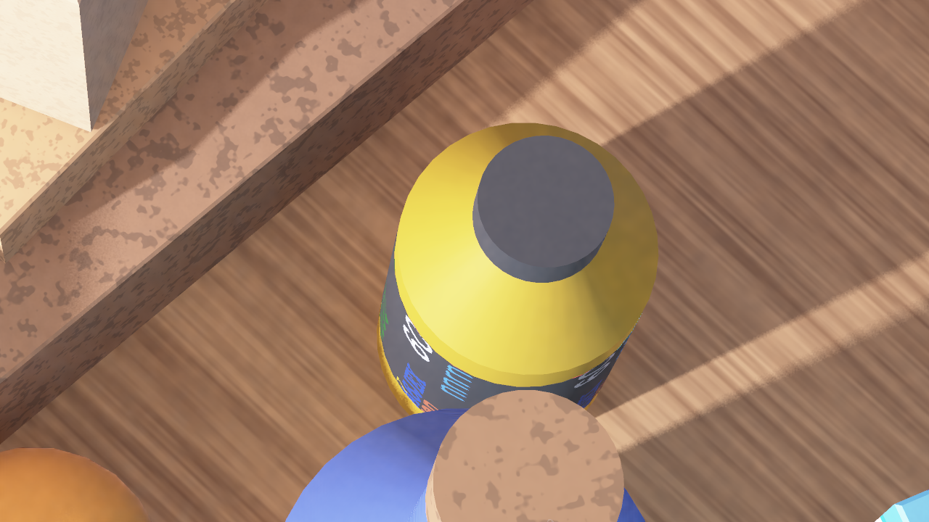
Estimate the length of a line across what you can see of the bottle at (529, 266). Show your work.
Real span ≈ 6.2 cm
Endpoints: (388, 271), (657, 263)
Span in pixels = √((657 - 388)² + (271 - 263)²) = 269 px
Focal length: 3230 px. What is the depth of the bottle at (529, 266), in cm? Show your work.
Distance from the camera = focal length × real span / span in pixels = 3230 × 6.2 / 269 = 74.4 cm
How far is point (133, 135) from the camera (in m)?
0.768
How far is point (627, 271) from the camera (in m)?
0.728
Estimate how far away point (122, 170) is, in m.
0.765
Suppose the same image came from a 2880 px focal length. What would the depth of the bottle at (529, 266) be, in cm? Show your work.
Distance from the camera = focal length × real span / span in pixels = 2880 × 6.2 / 269 = 66.4 cm
